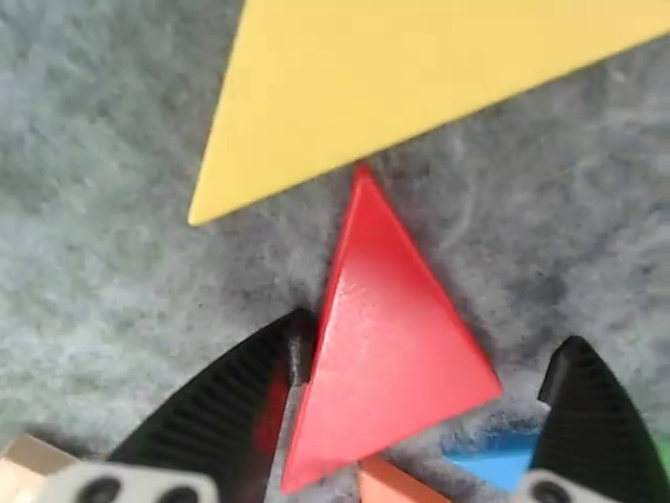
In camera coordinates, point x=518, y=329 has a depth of 11.7 centimeters.
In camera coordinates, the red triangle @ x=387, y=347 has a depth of 11.2 centimeters.
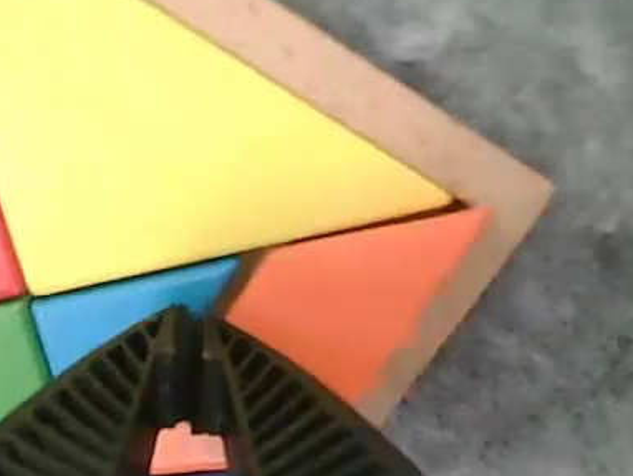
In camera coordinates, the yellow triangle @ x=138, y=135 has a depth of 11.6 centimeters.
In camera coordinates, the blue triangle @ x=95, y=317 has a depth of 12.5 centimeters.
